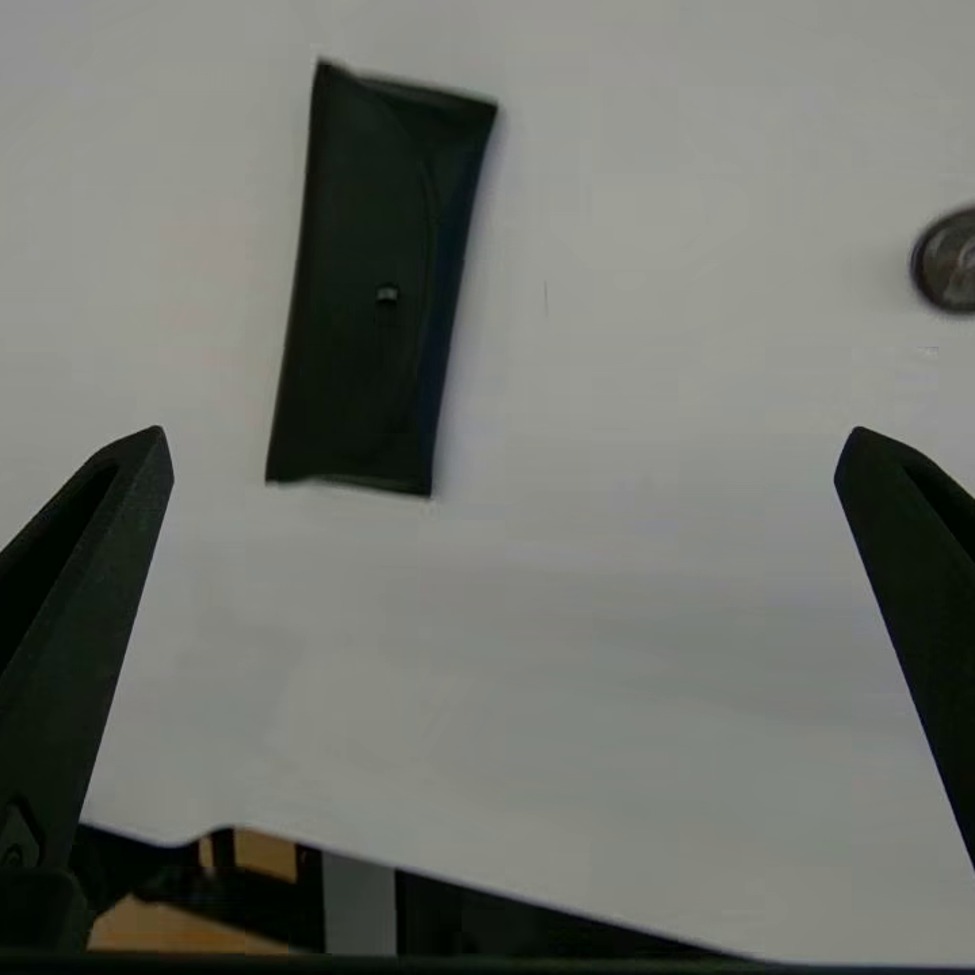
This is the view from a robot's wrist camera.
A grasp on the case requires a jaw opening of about 6.7cm.
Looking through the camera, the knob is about 28.9cm away.
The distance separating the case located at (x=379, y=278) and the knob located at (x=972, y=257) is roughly 21.0cm.
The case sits 35.1cm from the camera.
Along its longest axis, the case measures 16.6cm.
